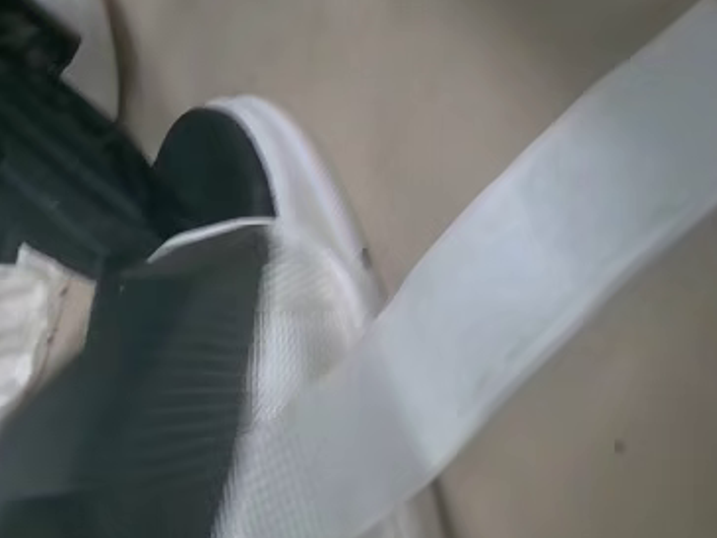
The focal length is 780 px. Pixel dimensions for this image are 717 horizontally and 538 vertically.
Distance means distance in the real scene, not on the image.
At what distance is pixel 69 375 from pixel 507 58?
9.3 centimetres

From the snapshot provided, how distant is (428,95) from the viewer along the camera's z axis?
15.2 cm

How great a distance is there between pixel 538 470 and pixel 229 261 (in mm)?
67

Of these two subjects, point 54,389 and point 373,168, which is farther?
point 373,168

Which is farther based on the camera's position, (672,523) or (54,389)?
(672,523)

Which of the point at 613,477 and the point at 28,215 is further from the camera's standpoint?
the point at 28,215

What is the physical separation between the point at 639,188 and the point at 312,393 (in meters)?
0.080

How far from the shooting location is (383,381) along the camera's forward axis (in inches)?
5.69

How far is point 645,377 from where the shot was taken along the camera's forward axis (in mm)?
111

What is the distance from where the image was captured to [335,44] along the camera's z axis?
181mm

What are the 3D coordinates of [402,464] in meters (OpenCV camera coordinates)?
(0.008, 0.035, 0.143)

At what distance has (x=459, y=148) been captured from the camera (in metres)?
0.144

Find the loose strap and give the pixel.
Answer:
(554, 255)

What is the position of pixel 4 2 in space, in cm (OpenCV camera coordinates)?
(-8.6, -6.5, 19.7)

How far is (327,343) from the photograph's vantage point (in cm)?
16.2

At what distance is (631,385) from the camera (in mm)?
113

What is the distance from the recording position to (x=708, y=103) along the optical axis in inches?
3.67

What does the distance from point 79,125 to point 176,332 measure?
5.03 inches
